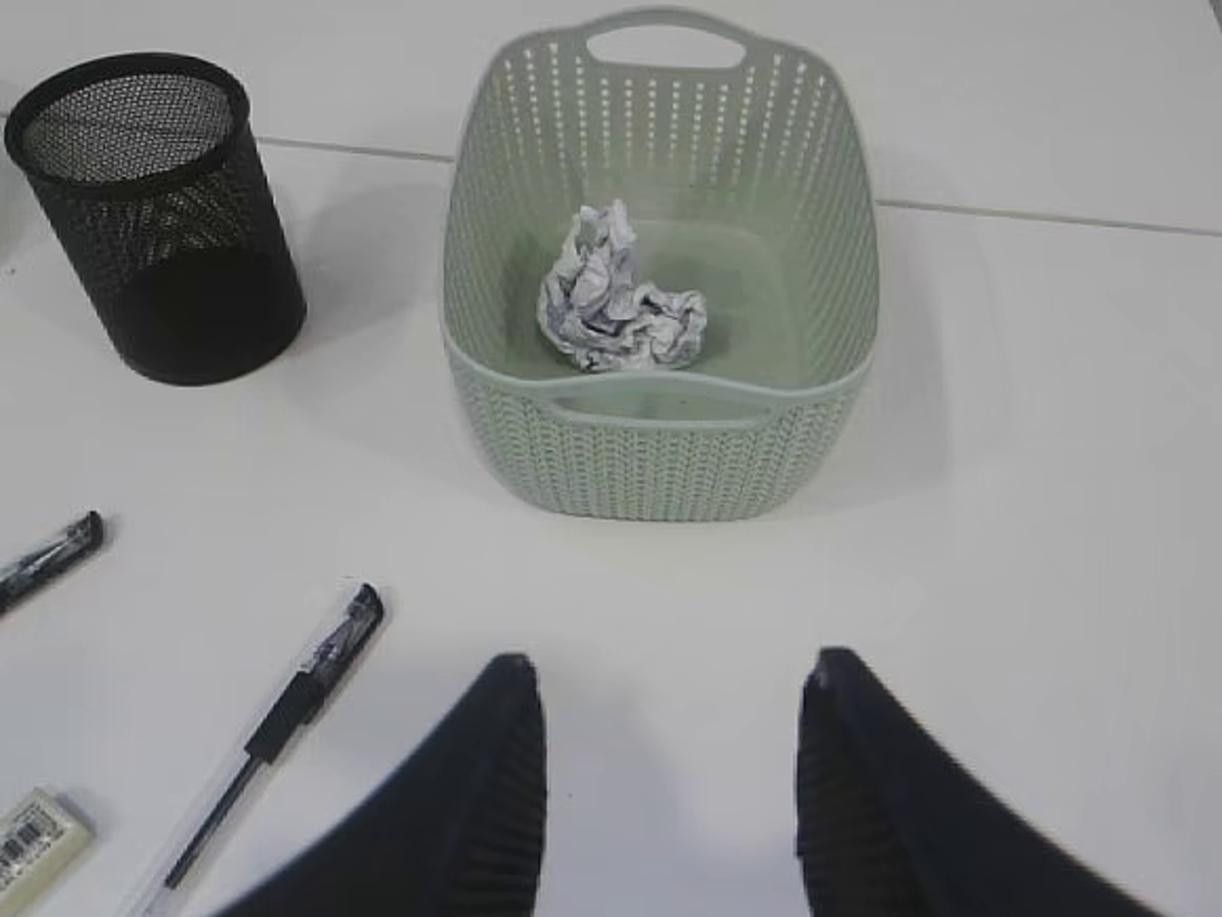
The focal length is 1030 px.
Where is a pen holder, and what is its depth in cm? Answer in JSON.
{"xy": [133, 148], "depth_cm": 42.3}
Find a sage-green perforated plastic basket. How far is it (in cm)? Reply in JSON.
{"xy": [737, 167], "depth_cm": 48.8}
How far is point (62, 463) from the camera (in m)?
0.406
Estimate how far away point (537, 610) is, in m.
0.376
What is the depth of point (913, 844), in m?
0.078
